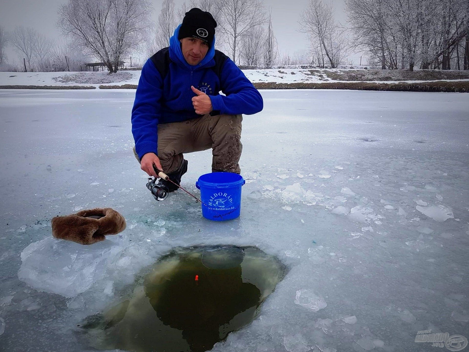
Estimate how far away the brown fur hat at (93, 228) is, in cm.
141.8
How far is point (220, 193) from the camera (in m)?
1.774
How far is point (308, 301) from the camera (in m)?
1.173
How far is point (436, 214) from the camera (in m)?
1.857
